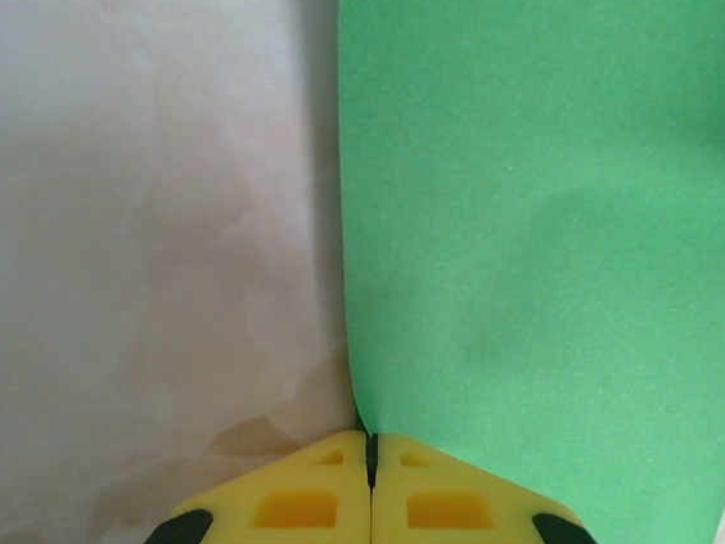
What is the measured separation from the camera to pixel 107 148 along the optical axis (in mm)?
64

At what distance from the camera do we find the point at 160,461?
0.255 ft

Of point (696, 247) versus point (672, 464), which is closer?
point (696, 247)

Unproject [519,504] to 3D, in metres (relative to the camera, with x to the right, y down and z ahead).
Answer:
(0.021, 0.030, 0.065)

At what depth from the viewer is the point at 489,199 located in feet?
0.27

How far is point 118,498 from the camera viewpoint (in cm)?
7.7

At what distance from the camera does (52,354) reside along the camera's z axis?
0.220ft

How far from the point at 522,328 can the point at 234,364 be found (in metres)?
0.05

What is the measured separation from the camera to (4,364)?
65 millimetres

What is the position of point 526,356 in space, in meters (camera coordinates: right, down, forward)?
(0.032, 0.016, 0.098)

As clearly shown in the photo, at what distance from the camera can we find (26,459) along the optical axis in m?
0.07

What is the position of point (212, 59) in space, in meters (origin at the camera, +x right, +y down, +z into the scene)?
(-0.020, -0.028, 0.066)

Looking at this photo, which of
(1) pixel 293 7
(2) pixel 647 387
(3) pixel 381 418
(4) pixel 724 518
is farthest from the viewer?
(4) pixel 724 518

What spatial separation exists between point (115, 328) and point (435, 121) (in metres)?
0.06

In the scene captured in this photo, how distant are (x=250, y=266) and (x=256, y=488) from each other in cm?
3.1

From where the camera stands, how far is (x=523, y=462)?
107mm

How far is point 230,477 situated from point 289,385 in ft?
0.06

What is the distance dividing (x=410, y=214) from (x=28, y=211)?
0.05 m

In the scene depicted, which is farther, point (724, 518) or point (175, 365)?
point (724, 518)

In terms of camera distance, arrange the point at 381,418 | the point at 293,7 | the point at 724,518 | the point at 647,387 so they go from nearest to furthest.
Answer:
1. the point at 293,7
2. the point at 381,418
3. the point at 647,387
4. the point at 724,518

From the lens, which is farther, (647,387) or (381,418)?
(647,387)

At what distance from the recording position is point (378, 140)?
2.95 inches
